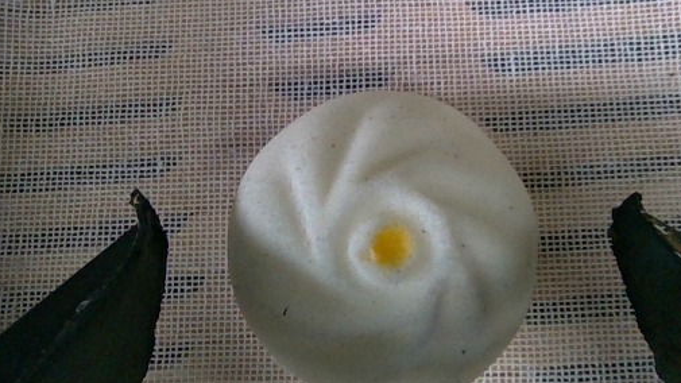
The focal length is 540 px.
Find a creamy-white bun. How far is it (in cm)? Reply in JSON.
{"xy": [374, 332], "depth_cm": 8.0}
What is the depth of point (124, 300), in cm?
8.1
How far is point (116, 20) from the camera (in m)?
0.12
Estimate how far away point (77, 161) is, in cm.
12.1
